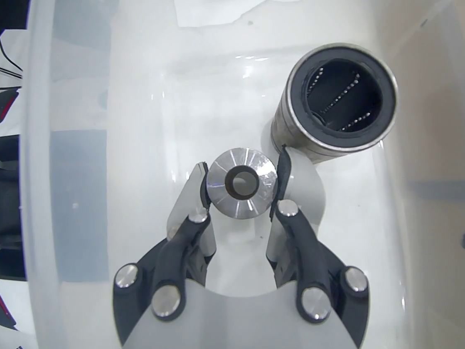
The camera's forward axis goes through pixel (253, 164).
Q1. Measured from the camera, what are the coordinates of the linear bearing along x forward, y left, z up? Please use cm.
A1. [12.0, -5.2, 3.8]

Q2. Give the small steel bushing's coordinates in the camera frame, in cm, with axes x forward, y left, z up.
A2. [10.6, -0.5, -0.3]

